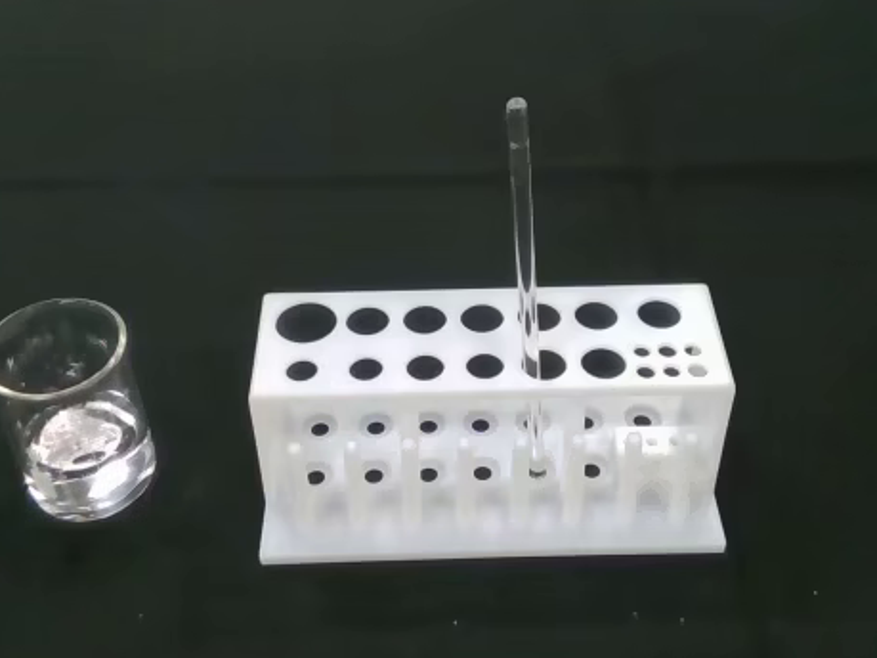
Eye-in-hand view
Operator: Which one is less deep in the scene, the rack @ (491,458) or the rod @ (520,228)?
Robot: rod
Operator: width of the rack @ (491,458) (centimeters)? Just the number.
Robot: 13.2
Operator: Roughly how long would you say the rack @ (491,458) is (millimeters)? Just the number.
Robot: 227
